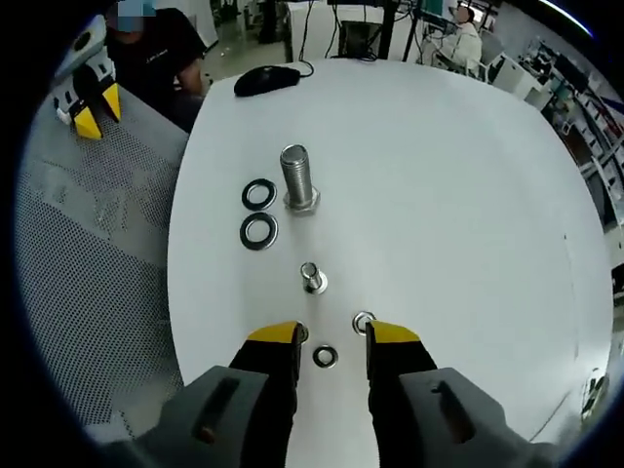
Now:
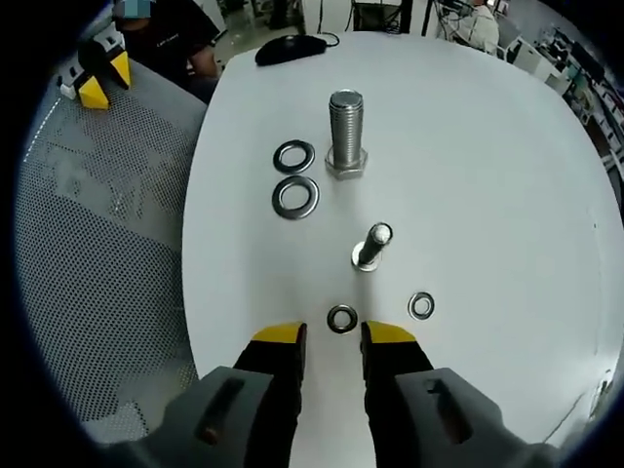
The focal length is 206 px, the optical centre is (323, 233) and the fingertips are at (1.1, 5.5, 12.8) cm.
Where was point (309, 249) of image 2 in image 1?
[270, 275]
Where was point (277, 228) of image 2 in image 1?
[244, 257]
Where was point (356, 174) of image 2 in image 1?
[309, 212]
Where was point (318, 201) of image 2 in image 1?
[277, 235]
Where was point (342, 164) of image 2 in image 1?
[297, 203]
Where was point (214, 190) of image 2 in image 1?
[193, 219]
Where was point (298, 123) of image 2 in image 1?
[265, 161]
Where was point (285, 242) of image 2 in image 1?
[250, 269]
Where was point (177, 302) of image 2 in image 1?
[163, 316]
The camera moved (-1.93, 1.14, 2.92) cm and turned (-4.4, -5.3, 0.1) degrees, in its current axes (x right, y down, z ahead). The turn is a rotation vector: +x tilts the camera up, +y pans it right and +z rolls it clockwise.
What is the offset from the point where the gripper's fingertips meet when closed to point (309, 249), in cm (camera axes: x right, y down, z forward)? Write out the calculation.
In image 1: (270, 275)
Lens distortion: too large to triangulate
Depth by eye ≈ 14.1 cm
Right of the camera = (x - centre x) * depth / focal length = (309 - 323) * 14.1 / 206 = -1.0 cm
Down from the camera = (y - centre y) * depth / focal length = (249 - 233) * 14.1 / 206 = 1.1 cm
From the fingertips = (right, down, depth) - fingertips = (-1.0, 1.1, 14.1) - (1.1, 5.5, 12.8) = (-2.1, -4.4, 1.3) cm
Would the fingertips close on that exact spot? no
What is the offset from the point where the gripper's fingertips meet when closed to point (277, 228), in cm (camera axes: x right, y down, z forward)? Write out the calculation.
In image 1: (244, 257)
Lens distortion: too large to triangulate
Depth by eye ≈ 14.8 cm
Right of the camera = (x - centre x) * depth / focal length = (277 - 323) * 14.8 / 206 = -3.3 cm
Down from the camera = (y - centre y) * depth / focal length = (228 - 233) * 14.8 / 206 = -0.4 cm
From the fingertips = (right, down, depth) - fingertips = (-3.3, -0.4, 14.8) - (1.1, 5.5, 12.8) = (-4.4, -5.9, 2.0) cm
Would the fingertips close on that exact spot? no
